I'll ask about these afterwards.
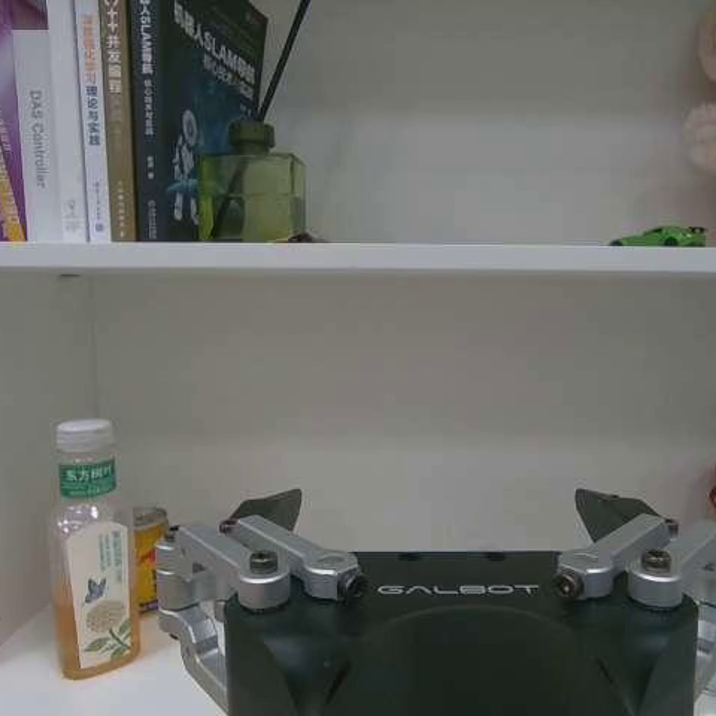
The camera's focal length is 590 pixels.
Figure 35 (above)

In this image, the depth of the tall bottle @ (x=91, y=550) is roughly 46.3 centimetres.
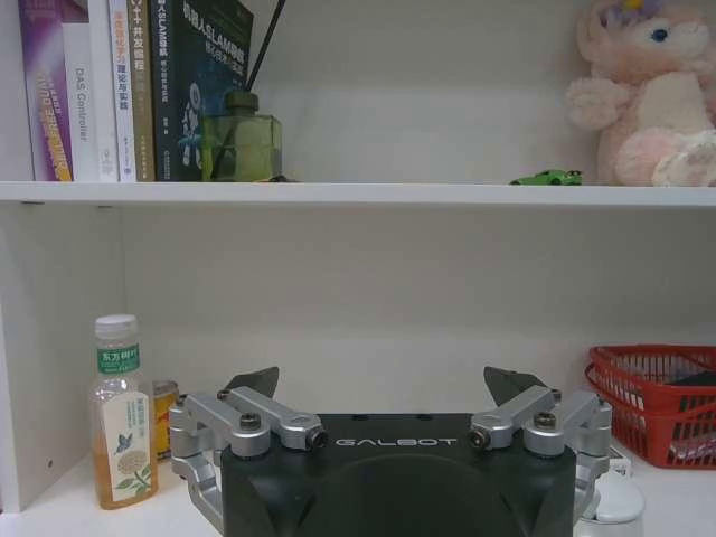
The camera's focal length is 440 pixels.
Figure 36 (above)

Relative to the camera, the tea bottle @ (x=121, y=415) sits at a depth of 46.3 centimetres.
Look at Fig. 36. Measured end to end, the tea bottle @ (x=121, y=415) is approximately 20.8 centimetres.
